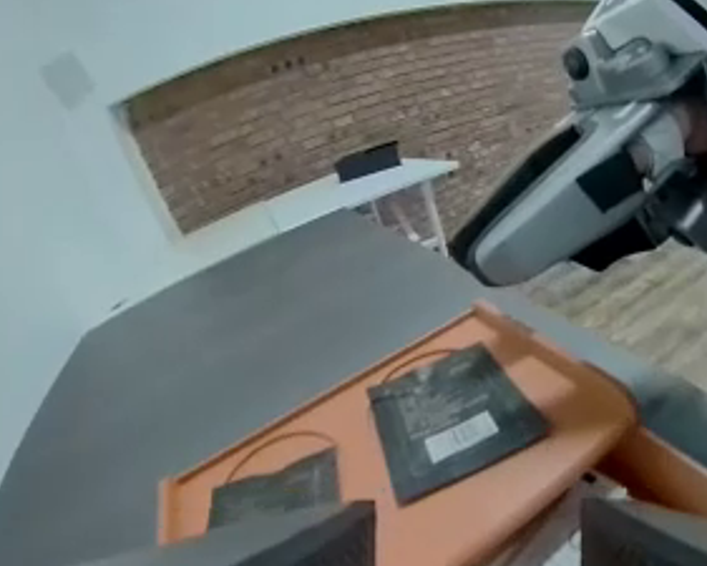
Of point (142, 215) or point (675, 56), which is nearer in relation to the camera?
point (675, 56)

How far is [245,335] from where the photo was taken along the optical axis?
0.535 m

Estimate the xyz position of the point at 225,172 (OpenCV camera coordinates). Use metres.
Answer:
(-0.565, -0.477, 1.698)

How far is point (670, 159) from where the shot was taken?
119 mm

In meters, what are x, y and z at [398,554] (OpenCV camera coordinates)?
(0.012, 0.109, 0.132)

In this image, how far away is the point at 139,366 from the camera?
0.598 metres

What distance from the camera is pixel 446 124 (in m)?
1.906

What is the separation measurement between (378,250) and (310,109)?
1.319m

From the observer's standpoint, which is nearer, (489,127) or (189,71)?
(189,71)

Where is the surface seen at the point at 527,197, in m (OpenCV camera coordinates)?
(0.068, -0.036, 0.141)

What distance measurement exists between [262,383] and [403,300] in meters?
0.184

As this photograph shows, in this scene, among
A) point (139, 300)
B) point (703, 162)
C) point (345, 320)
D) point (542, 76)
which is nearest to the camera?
point (703, 162)

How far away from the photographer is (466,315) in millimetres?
249

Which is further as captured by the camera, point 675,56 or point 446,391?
point 446,391

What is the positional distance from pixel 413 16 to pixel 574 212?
200.4 cm

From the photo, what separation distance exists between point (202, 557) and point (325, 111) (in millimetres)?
1874

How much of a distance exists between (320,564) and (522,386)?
15.0cm

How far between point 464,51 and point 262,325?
1.896 m

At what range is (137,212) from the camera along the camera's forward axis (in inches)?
57.82

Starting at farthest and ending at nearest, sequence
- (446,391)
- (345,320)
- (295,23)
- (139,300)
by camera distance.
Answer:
(295,23) → (139,300) → (345,320) → (446,391)

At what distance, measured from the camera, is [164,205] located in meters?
1.649

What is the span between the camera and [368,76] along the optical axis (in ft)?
5.679

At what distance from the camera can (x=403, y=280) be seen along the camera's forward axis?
1.660ft
